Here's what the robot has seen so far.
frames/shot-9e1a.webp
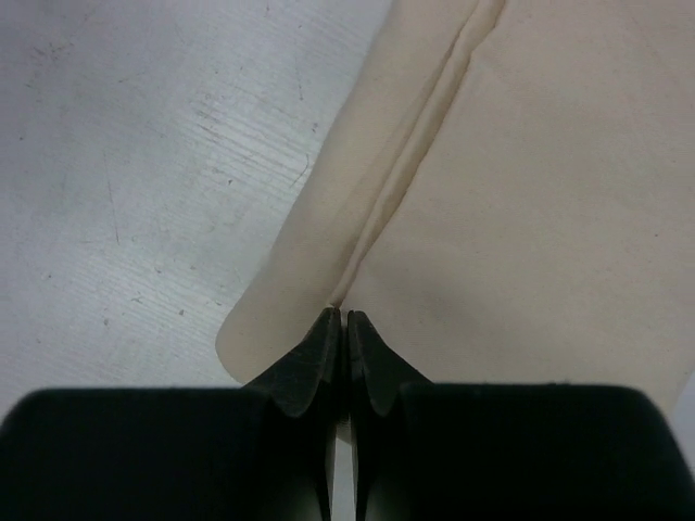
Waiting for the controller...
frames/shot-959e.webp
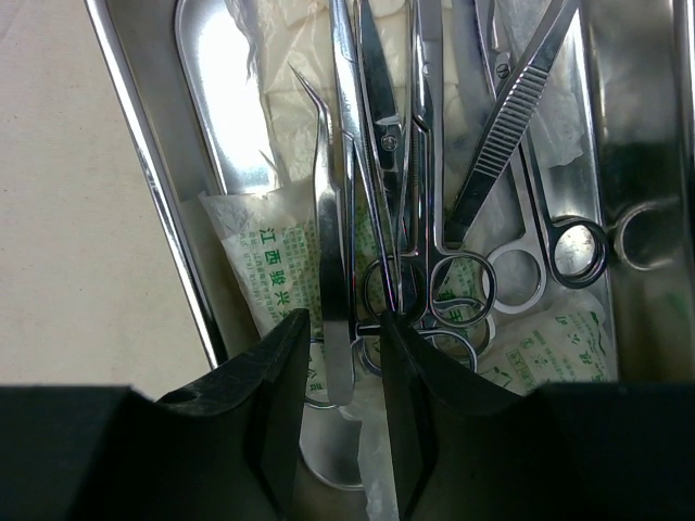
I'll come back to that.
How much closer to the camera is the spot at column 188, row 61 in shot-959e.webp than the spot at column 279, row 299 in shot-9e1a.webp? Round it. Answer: 3 inches
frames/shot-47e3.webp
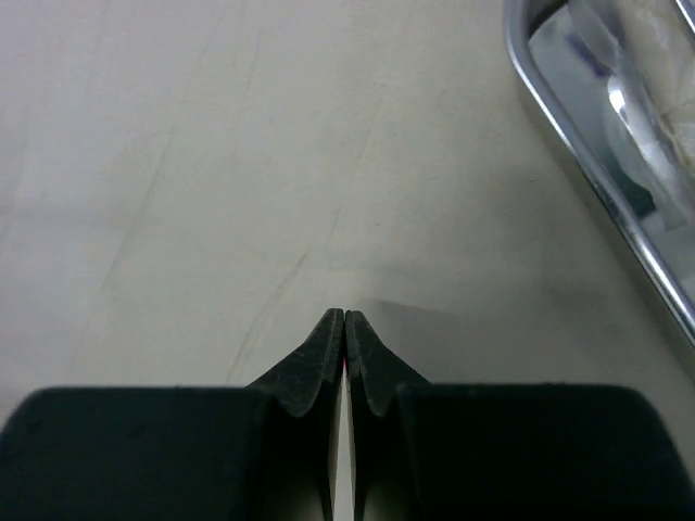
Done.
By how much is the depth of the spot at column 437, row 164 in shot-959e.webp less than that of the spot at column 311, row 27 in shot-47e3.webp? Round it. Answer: 1 inch
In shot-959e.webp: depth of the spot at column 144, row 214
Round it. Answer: 6 inches
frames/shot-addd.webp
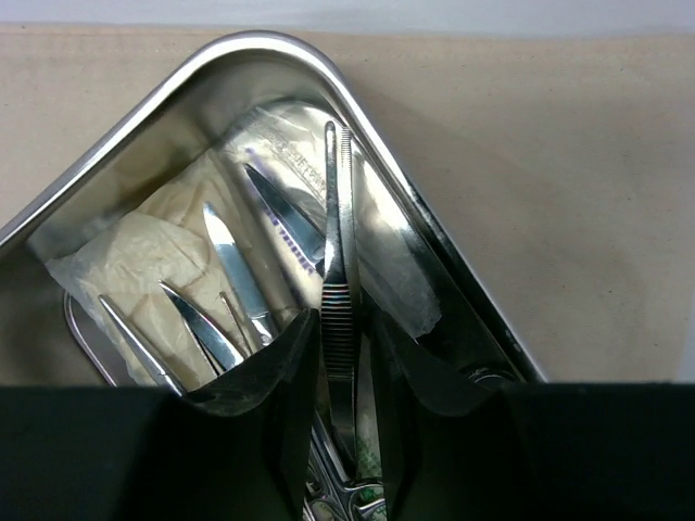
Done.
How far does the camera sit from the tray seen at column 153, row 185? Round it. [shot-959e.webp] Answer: 5 inches
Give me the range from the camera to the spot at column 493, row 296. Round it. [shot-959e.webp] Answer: 6 inches
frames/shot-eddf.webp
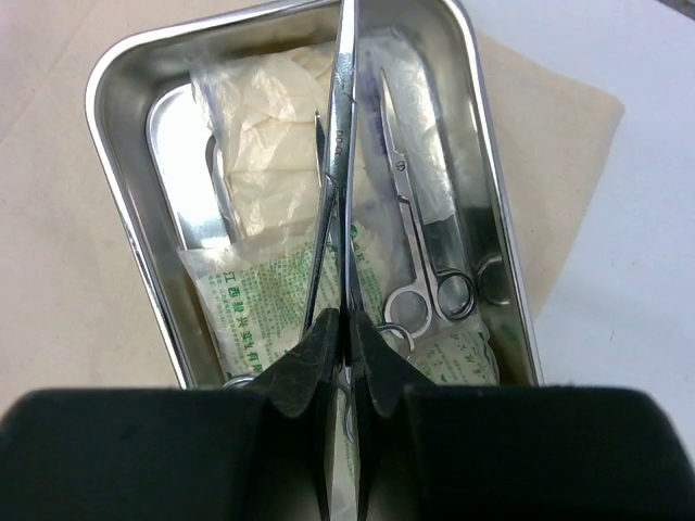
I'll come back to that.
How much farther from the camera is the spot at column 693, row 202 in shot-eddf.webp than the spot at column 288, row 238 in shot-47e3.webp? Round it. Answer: 3 inches
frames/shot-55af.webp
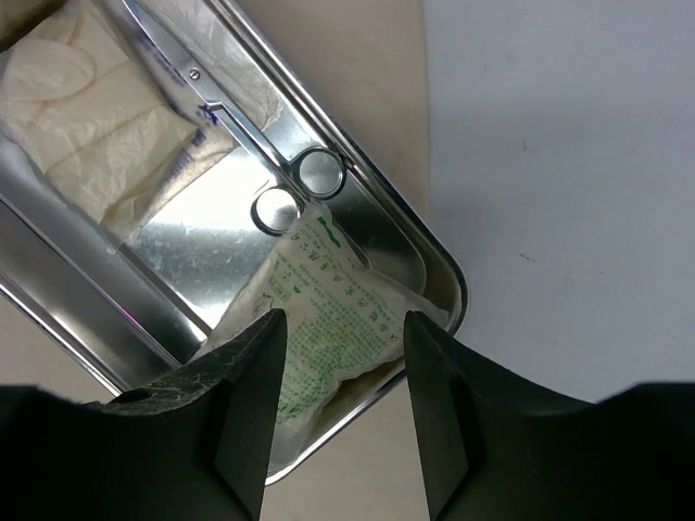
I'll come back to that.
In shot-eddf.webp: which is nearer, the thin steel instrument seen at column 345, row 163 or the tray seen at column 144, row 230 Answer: the thin steel instrument
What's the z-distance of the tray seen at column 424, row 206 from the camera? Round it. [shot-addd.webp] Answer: 4 inches
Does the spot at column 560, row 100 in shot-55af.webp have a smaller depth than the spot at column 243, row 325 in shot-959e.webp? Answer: no
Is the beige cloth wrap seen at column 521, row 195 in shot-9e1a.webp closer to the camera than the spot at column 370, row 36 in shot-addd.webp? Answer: no
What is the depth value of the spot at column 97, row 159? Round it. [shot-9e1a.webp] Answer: 9 inches
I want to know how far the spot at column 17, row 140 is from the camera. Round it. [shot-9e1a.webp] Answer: 8 inches
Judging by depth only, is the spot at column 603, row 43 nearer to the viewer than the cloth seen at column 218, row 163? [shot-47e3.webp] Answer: yes
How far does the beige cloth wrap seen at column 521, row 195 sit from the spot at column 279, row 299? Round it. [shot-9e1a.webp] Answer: 6 inches
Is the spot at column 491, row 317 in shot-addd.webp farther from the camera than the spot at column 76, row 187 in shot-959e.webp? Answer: no
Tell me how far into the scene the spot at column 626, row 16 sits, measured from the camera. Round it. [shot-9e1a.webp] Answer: 9 inches
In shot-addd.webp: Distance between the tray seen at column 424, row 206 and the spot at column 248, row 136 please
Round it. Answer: 3 inches
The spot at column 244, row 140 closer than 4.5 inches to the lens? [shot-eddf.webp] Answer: no
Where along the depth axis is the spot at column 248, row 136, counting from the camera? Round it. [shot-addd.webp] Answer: 6 inches
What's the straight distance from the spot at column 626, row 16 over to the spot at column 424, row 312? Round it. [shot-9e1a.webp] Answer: 7 inches
